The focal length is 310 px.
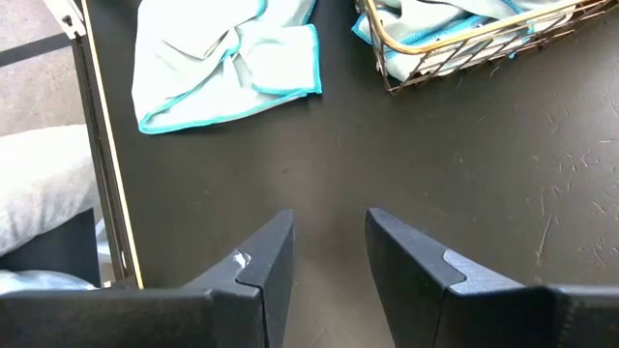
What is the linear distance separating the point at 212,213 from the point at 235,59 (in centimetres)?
15.4

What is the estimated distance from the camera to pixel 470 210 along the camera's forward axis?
0.935 ft

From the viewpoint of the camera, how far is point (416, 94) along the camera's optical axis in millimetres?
306

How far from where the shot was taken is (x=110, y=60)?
0.345 metres

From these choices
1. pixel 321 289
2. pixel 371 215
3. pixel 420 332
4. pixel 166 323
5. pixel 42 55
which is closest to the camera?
pixel 166 323

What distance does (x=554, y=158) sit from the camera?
284mm

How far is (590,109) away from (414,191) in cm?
17.9

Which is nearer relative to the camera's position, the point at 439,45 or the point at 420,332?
the point at 420,332

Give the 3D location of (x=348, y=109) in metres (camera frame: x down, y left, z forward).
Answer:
(-0.064, -0.039, 0.310)

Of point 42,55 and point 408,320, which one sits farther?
point 42,55

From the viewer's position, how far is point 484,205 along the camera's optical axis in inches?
11.20

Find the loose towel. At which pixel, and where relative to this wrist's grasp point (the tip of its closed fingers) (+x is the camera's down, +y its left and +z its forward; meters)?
(222, 58), offset (-0.132, 0.094, 0.197)

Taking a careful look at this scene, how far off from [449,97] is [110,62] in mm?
360

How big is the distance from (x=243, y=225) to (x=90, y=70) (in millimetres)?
245

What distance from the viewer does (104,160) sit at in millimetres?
326

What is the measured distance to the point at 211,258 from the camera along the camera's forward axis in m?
0.301

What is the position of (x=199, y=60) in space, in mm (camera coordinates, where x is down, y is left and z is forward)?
(-111, 106, 306)

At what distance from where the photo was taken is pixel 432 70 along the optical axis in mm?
267
